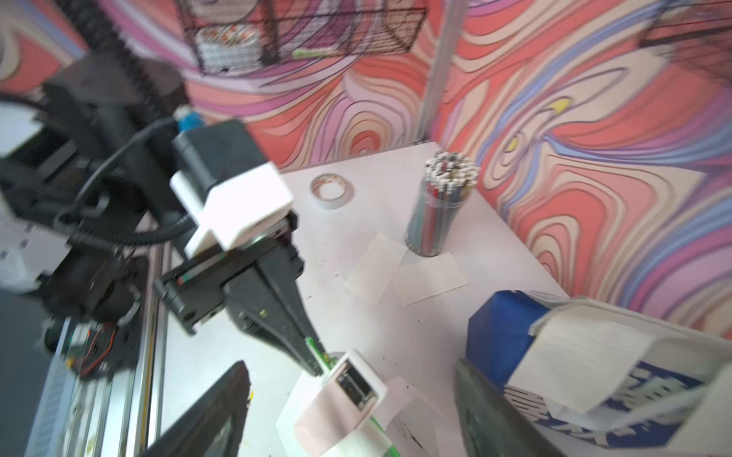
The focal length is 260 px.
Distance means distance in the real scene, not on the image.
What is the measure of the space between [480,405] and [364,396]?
0.239 feet

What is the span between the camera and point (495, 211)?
63.1cm

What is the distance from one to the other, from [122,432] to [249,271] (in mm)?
378

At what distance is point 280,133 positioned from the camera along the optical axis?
0.657 m

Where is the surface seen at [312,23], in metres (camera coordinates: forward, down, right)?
(0.497, -0.371, -0.081)

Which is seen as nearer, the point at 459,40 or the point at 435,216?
the point at 435,216

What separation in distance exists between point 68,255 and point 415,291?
51.2 cm

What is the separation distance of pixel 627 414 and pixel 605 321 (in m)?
0.142

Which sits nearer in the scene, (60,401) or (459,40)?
(60,401)

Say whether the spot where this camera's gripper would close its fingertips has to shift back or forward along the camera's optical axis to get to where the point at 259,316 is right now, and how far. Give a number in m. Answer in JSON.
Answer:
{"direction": "forward", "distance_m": 0.066}

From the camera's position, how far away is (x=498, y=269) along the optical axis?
0.521 m

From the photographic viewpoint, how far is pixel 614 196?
0.415m

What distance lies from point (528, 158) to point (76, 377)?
85.3 cm

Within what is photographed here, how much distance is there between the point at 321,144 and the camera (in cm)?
71.8

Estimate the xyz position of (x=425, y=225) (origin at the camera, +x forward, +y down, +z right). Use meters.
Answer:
(0.473, -0.005, 0.132)

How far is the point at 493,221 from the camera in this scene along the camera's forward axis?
0.595m

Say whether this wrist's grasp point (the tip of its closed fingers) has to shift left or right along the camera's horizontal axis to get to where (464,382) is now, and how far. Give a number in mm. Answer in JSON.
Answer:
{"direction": "right", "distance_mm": 36}

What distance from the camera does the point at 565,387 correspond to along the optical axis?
25.7 cm

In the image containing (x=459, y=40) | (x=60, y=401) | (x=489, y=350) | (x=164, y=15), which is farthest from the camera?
(x=459, y=40)

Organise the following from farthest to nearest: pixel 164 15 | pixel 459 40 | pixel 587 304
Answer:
pixel 459 40 > pixel 164 15 > pixel 587 304

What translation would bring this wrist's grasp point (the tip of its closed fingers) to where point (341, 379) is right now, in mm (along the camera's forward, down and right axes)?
(40, 24, -7)

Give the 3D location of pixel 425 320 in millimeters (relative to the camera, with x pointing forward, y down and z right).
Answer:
(452, 153, 127)

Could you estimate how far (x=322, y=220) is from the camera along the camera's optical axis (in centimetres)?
57.2

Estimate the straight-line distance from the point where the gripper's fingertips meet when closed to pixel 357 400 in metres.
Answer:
0.048

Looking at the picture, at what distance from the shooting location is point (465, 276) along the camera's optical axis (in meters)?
0.507

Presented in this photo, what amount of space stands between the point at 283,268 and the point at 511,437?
0.478ft

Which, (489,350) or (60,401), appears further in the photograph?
(60,401)
